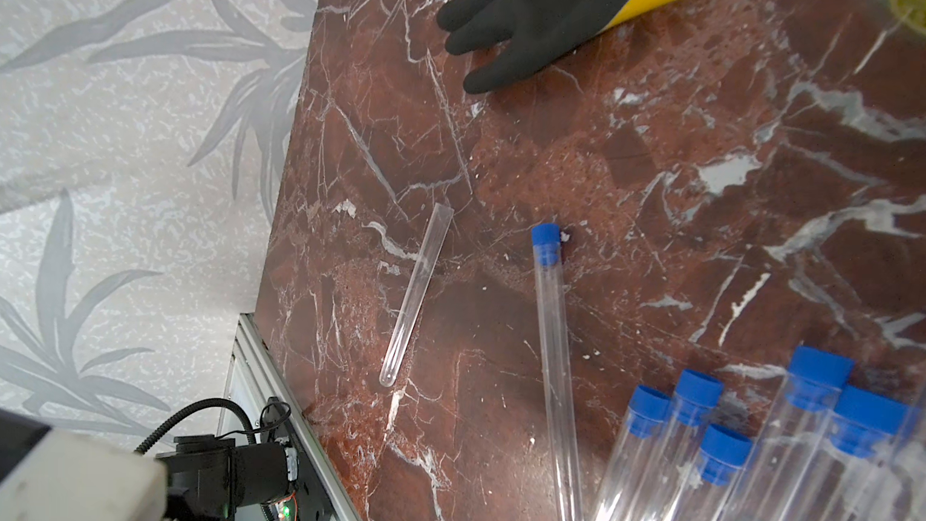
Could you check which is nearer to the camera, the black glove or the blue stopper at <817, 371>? The blue stopper.
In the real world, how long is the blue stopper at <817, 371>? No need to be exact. Approximately 20 millimetres.
